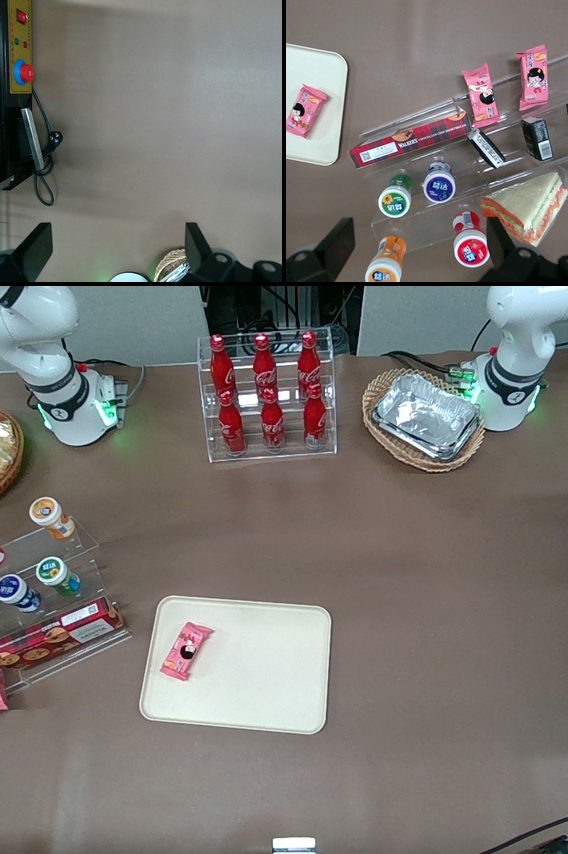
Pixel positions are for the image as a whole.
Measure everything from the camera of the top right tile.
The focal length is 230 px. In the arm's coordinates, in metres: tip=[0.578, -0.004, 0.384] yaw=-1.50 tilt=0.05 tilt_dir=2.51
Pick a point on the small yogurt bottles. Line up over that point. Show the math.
Small yogurt bottles: pixel (469, 246)
Spot straight below the gripper: (436, 144)
Offset right in the image ≈ 0.050 m
Offset up in the image ≈ -0.131 m
Image right, in the arm's axes = (cos(yaw), sin(yaw)) = (cos(-1.50), sin(-1.50)) = (0.071, -0.997)
Image up, in the arm's axes = (-sin(yaw), cos(yaw)) = (0.997, 0.071)
Move = offset right · image right + offset up · image up = 0.050 · (0.071, -0.997) + (-0.131) · (0.997, 0.071) = (-0.127, -0.059) m
Goal = tip + move = (0.578, -0.004) + (-0.127, -0.059) = (0.451, -0.063) m
Distance to move = √((-0.127)² + (-0.059)²) = 0.140 m
Lined up to begin with (within 0.02 m)? 0.140 ≥ 0.02, so no
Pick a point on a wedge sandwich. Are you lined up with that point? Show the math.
Wedge sandwich: pixel (529, 206)
Spot straight below the gripper: (436, 144)
Offset right in the image ≈ 0.135 m
Offset up in the image ≈ -0.071 m
Image right, in the arm's axes = (cos(yaw), sin(yaw)) = (cos(-1.50), sin(-1.50)) = (0.071, -0.997)
Image up, in the arm's axes = (-sin(yaw), cos(yaw)) = (0.997, 0.071)
Move = offset right · image right + offset up · image up = 0.135 · (0.071, -0.997) + (-0.071) · (0.997, 0.071) = (-0.061, -0.140) m
Goal = tip + move = (0.578, -0.004) + (-0.061, -0.140) = (0.517, -0.144) m
Distance to move = √((-0.061)² + (-0.140)²) = 0.153 m
Lined up (within 0.02 m)? 0.153 ≥ 0.02, so no
